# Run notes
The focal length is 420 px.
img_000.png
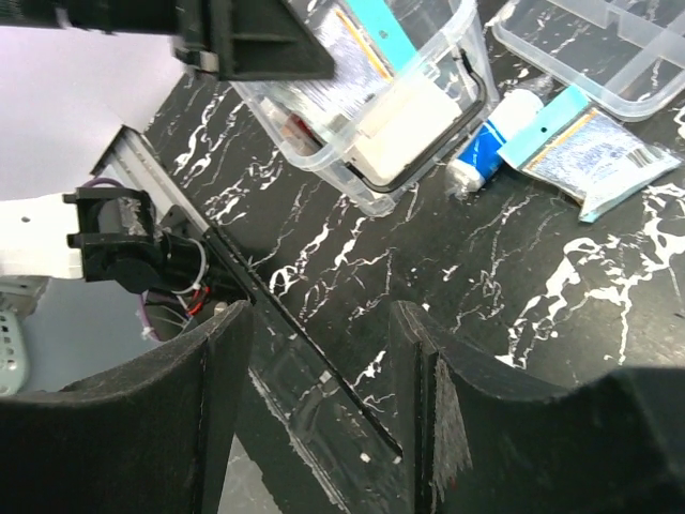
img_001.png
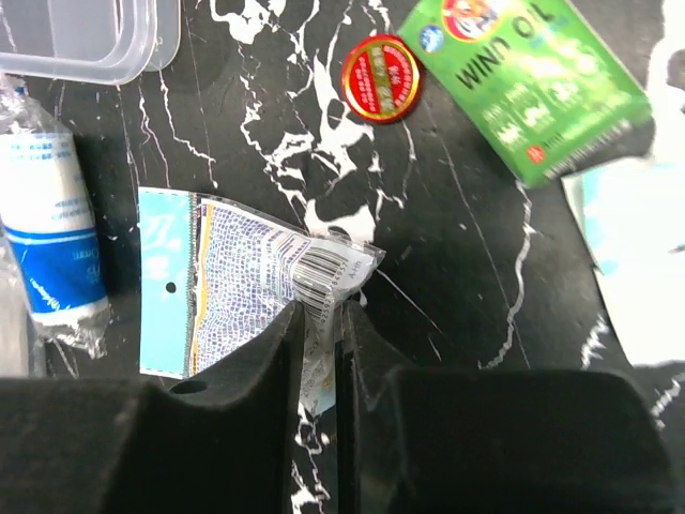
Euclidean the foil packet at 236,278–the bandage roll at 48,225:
8.7cm.
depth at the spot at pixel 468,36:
10.7cm.
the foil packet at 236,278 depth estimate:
15.8cm.
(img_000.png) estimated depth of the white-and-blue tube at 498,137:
32.6cm.
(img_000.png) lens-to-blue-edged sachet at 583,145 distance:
30.4cm.
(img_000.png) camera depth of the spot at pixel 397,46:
29.5cm.
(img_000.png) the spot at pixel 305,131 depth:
32.1cm.
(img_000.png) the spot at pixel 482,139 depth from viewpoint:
33.0cm.
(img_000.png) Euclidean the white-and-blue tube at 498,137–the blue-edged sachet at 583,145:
6.0cm.
